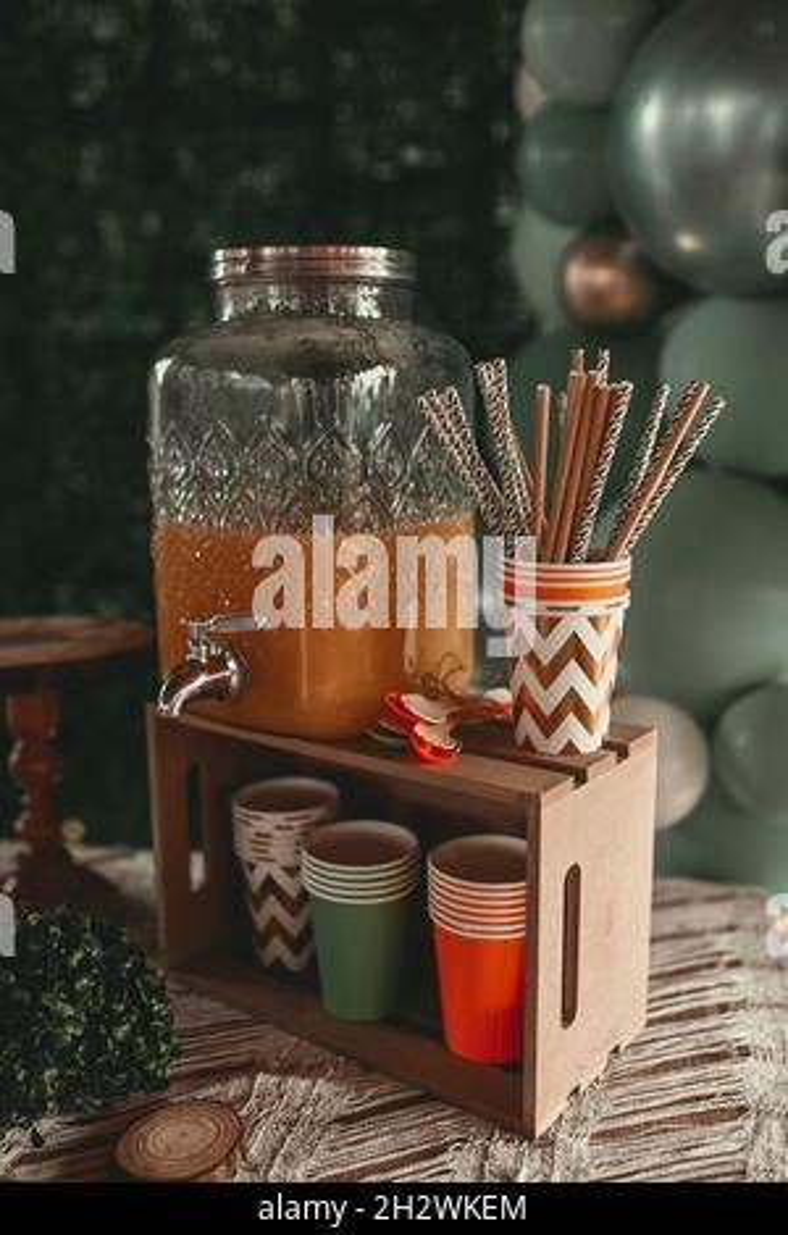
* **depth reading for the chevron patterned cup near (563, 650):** 104.7 cm
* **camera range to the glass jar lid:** 111.6 cm
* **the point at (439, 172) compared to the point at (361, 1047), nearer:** The point at (361, 1047)
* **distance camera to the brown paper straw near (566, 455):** 103.5 cm
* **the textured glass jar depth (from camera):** 111.1 cm
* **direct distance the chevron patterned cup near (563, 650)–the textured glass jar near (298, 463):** 19.8 cm
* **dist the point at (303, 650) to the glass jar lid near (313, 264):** 23.0 cm
